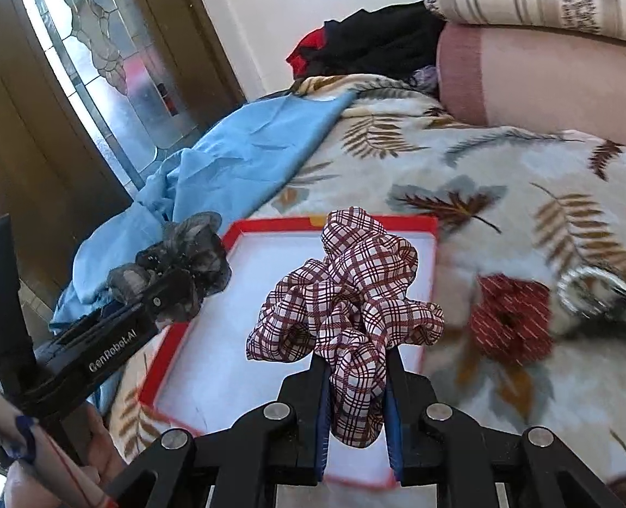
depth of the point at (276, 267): 384 mm
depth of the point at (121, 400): 336 mm
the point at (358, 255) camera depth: 129 mm
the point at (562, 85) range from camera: 376 mm
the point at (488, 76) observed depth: 460 mm
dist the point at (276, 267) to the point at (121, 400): 261 mm
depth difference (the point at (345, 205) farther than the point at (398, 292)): 319 mm
